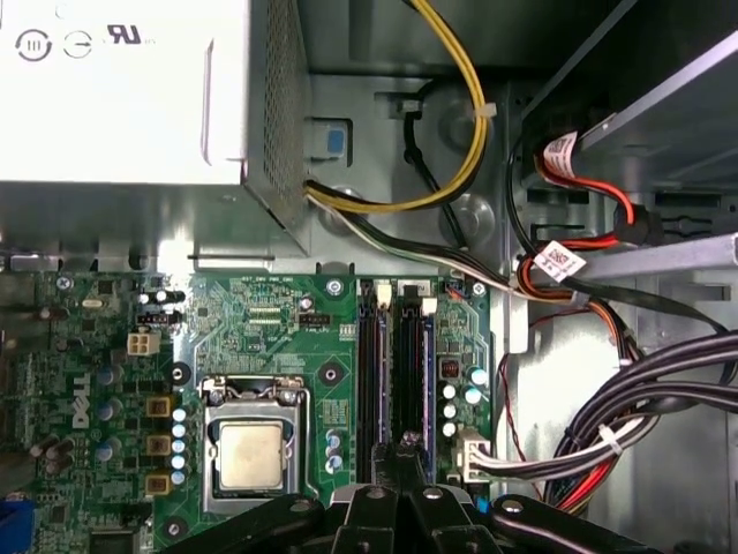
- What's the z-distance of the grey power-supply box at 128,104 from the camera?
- around 87 mm
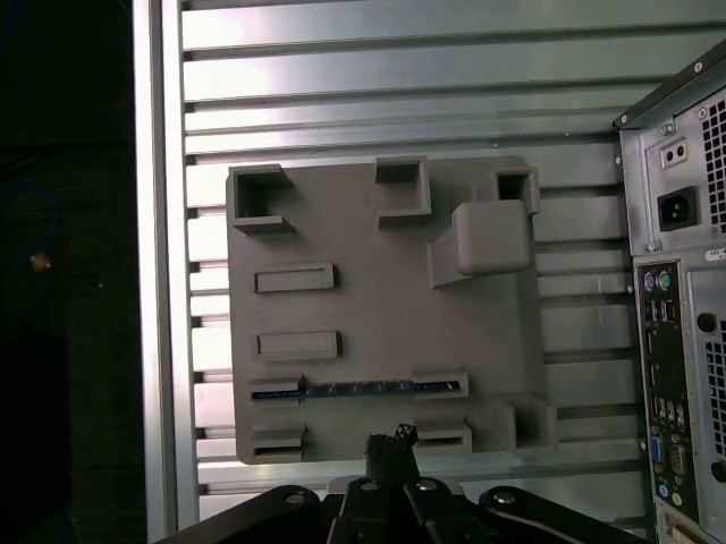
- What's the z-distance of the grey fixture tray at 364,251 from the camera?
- around 317 mm
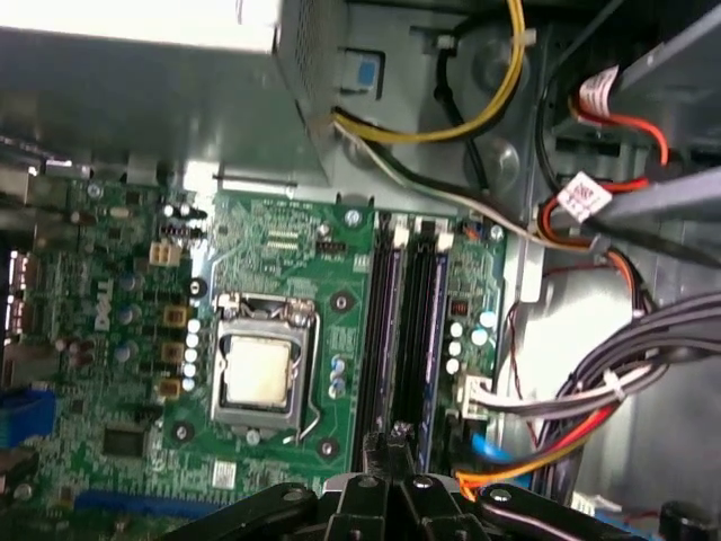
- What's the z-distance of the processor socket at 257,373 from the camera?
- around 223 mm
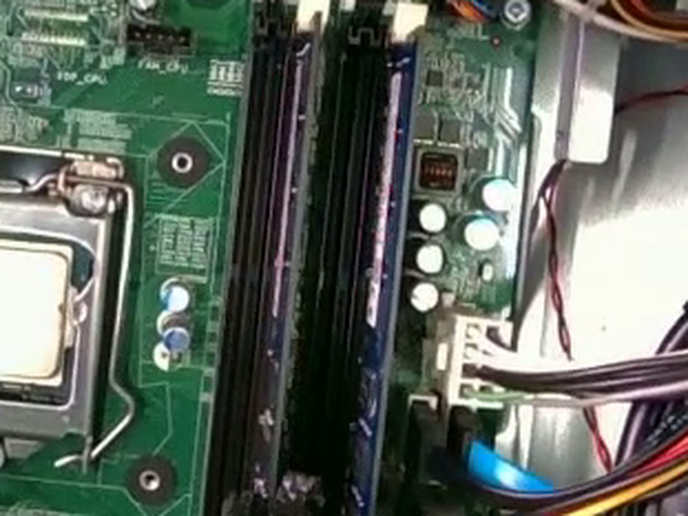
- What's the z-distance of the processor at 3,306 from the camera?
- around 194 mm
